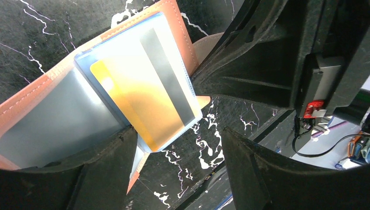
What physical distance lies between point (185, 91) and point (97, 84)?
66 mm

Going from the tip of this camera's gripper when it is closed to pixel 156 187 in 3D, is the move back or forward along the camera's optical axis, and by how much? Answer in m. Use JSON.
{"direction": "forward", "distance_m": 0.062}

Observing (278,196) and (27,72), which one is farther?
(27,72)

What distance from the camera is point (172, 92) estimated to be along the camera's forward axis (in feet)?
0.48

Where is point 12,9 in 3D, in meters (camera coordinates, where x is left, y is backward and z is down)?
(0.087, -0.096, -0.050)

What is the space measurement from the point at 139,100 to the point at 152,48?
0.04 meters

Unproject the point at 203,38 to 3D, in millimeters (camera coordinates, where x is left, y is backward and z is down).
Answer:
(-19, -162, -58)

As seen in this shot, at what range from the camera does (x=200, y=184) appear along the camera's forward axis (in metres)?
0.26

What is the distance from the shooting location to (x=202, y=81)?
0.15 m

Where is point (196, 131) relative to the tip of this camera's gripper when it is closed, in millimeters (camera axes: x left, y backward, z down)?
(-19, -58, 9)

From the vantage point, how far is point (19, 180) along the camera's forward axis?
0.145ft

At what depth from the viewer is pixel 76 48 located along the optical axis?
0.12 meters

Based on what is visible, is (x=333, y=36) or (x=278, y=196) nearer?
(x=278, y=196)

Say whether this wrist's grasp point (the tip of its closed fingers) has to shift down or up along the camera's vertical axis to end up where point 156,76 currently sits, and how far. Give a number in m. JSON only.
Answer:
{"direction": "up", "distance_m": 0.039}

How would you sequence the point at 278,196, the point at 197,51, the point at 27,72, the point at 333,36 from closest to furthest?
the point at 278,196
the point at 333,36
the point at 27,72
the point at 197,51

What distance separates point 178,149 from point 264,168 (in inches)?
5.37

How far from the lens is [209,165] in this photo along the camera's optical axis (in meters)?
0.25

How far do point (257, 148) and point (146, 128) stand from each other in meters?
0.08

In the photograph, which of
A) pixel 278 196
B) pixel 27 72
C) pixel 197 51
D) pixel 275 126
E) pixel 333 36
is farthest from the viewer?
pixel 275 126

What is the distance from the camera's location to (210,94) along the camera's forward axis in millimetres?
157

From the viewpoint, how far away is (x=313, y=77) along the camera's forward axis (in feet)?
0.30

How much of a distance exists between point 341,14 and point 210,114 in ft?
0.46

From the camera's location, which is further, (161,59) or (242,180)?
(161,59)

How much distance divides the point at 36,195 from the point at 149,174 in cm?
15.4

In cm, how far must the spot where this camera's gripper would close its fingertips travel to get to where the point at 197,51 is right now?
6.8

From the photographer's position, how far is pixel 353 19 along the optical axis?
0.08 metres

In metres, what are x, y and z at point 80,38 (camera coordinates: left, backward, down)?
(0.063, -0.116, -0.042)
